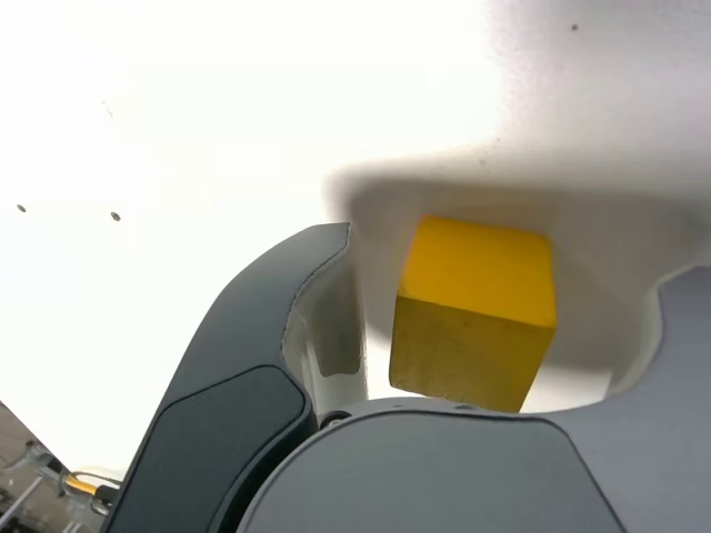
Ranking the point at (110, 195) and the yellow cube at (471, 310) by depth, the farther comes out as the point at (110, 195).
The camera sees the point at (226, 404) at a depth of 70 mm.
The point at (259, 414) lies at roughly 67 mm from the camera.
